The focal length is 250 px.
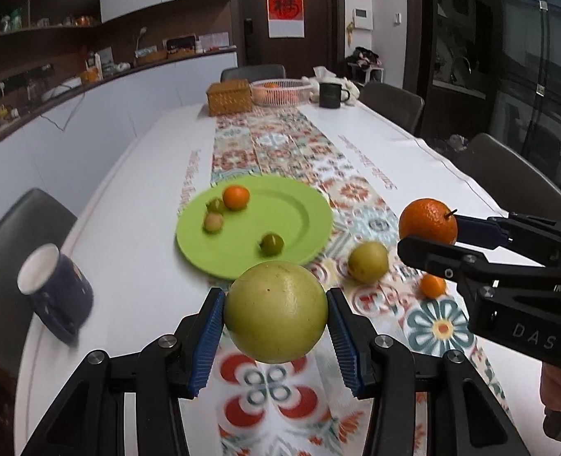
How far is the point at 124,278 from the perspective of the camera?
29.2cm

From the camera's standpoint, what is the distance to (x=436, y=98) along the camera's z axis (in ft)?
5.221

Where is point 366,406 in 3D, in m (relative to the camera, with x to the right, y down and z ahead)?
(0.077, 0.159, 0.175)

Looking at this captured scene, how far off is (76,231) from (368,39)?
8.347ft

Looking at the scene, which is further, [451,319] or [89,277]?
[89,277]

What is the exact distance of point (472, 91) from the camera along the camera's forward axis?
1.684 meters

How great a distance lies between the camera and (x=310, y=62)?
2.032 m

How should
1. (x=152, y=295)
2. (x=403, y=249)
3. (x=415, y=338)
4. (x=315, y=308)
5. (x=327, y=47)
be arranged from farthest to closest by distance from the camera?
(x=327, y=47), (x=152, y=295), (x=415, y=338), (x=403, y=249), (x=315, y=308)

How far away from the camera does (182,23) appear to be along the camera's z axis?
1.427m

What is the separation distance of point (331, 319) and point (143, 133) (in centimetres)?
92.1

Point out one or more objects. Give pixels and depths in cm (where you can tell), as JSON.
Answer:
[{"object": "small orange", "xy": [433, 285], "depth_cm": 24.5}, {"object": "dark blue mug", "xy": [56, 291]}, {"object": "yellow pear", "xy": [368, 260], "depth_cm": 25.7}, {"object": "wicker box", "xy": [229, 97], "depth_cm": 78.4}, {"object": "black mug", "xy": [330, 95], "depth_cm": 82.0}, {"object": "green plate", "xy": [290, 213], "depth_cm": 37.4}]

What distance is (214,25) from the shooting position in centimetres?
150.6

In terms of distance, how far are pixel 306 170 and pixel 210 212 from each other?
0.220 m

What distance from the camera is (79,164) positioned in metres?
0.950

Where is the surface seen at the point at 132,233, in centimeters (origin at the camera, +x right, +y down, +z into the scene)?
(-23.9, 0.8, 36.0)

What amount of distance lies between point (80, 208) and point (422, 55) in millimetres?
2415

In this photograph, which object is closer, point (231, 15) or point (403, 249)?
point (403, 249)

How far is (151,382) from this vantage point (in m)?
0.054
